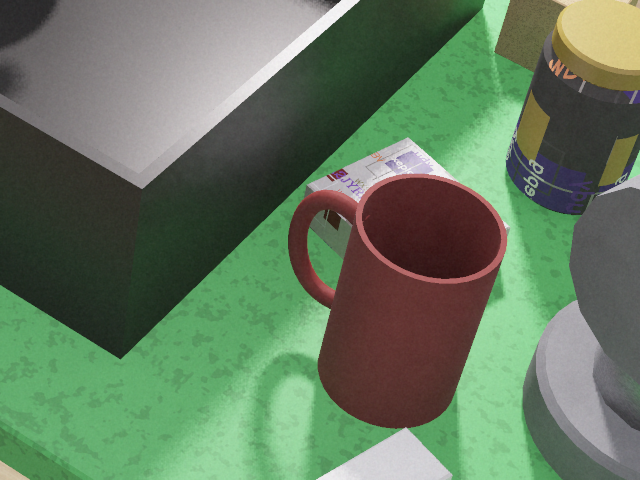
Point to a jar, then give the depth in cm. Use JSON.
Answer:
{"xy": [580, 109], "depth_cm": 89.2}

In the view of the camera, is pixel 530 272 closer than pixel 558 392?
No

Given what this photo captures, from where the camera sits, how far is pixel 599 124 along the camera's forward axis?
895 mm

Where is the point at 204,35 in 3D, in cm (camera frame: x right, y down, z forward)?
(-7.2, -12.7, 100.8)

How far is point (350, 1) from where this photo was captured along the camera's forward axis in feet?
2.824

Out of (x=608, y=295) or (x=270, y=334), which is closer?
(x=608, y=295)

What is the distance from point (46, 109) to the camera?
36.83 inches

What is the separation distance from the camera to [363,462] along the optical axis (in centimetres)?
73.3

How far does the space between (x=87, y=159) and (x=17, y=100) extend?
8.23 inches

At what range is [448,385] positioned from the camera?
0.808m

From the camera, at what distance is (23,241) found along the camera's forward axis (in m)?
0.807

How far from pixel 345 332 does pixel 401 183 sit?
78mm

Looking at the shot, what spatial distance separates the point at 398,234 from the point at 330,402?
0.302 ft

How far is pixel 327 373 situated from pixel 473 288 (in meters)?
0.106

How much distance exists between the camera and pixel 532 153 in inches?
36.63

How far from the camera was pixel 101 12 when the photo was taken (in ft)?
3.302

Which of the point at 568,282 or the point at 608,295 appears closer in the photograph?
the point at 608,295

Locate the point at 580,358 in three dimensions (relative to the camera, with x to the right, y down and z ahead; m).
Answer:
(0.132, 0.060, 0.824)
